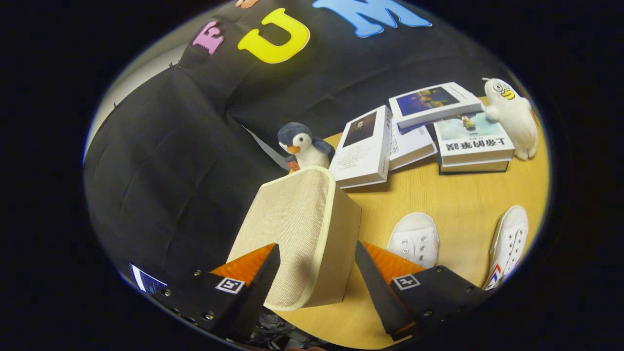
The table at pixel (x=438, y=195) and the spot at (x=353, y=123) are 15.1 in apart.
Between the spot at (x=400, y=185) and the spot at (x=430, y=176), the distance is 3.0 in.
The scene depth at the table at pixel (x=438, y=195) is 9.9 in.
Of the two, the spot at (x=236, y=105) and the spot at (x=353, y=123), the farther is the spot at (x=236, y=105).
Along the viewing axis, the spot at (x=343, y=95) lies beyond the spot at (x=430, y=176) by 11.1 in.
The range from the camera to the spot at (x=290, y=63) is 18.8 in.
